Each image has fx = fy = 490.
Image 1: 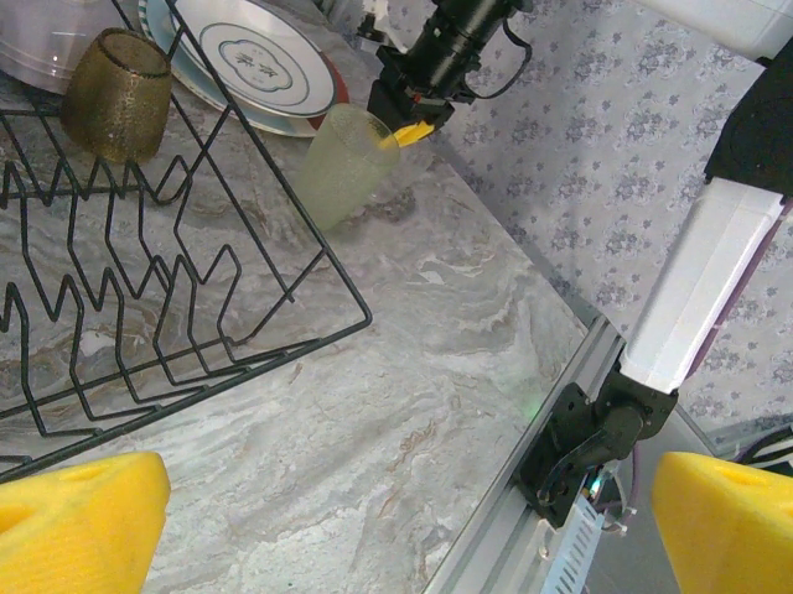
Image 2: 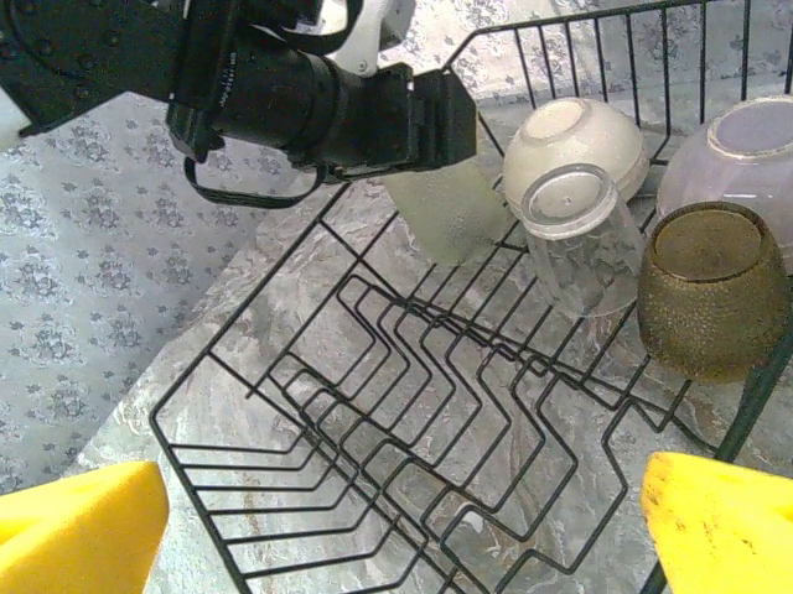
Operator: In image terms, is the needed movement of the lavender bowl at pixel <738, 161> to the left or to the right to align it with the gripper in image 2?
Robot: left
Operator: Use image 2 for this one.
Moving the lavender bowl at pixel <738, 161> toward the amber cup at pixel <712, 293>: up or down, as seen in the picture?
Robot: down
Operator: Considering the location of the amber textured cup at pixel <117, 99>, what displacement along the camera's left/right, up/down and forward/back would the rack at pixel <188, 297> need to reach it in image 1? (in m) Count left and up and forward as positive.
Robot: +0.035, +0.145, -0.042
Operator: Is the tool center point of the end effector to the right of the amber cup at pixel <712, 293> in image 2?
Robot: no
